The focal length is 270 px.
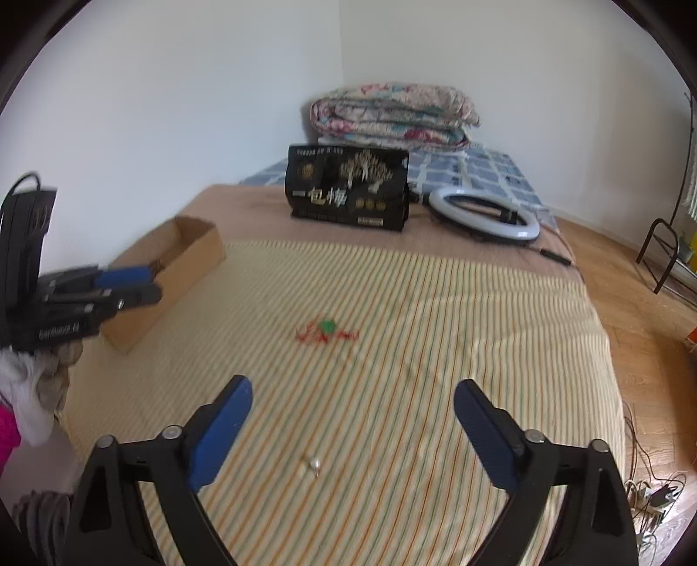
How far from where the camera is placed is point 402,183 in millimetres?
413

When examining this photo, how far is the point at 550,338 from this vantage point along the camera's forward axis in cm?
26.9

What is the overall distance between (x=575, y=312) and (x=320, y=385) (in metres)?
0.375

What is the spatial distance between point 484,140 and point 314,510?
5.697 ft

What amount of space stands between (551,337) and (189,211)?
0.833 meters

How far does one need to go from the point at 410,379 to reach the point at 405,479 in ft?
0.331

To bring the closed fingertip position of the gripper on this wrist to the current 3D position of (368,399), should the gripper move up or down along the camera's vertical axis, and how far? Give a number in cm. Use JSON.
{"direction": "down", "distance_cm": 5.7}

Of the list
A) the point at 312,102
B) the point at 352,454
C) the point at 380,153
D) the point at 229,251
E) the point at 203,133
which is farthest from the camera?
the point at 312,102

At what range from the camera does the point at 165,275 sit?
31.9cm

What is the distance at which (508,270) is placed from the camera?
37.1cm

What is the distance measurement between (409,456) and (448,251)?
1.070ft

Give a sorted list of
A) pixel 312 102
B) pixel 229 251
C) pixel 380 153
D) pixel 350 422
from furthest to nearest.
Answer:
pixel 312 102 → pixel 229 251 → pixel 380 153 → pixel 350 422

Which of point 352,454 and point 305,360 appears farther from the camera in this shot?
point 305,360

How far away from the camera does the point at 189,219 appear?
0.426 meters

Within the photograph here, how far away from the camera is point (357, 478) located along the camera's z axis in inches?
7.47

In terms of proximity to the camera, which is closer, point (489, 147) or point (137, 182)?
point (137, 182)

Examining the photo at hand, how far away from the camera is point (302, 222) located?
20.00 inches

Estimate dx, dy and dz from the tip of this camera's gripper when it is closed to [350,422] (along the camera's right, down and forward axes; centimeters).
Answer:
(-0.1, 7.4, 9.8)

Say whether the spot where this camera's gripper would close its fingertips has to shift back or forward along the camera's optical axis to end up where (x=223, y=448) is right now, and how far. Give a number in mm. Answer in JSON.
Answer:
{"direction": "back", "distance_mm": 56}

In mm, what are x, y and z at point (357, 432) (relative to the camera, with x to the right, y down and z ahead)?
(6, 117, 221)

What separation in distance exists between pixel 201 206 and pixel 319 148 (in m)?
0.400

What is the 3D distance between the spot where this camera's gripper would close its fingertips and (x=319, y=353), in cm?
16.0

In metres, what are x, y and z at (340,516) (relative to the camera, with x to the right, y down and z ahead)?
(-0.008, 0.173, 0.165)

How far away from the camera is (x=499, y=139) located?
1169 mm

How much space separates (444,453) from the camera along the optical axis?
7.91 inches

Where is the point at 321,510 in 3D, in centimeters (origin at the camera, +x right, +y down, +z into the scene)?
(-2.4, 17.0, 16.9)

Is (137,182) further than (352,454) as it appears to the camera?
Yes
